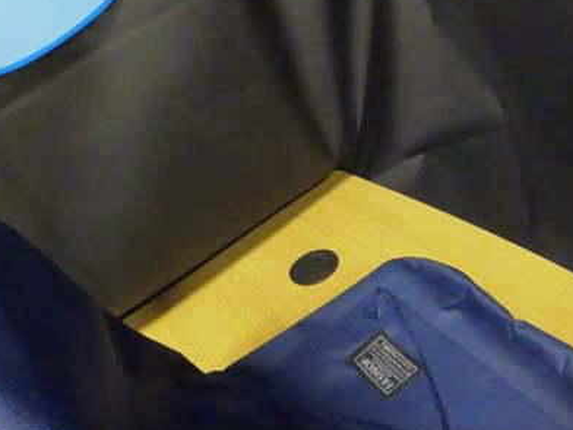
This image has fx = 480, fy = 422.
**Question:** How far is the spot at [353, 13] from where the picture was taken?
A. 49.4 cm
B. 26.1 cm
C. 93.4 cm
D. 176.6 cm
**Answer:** A.

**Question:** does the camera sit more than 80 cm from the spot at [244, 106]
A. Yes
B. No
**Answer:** B.

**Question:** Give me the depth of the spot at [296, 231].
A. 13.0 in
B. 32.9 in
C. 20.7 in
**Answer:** C.

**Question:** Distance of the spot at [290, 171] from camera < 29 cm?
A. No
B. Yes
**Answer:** A.

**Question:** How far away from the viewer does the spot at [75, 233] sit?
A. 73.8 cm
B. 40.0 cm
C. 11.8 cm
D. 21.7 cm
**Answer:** B.

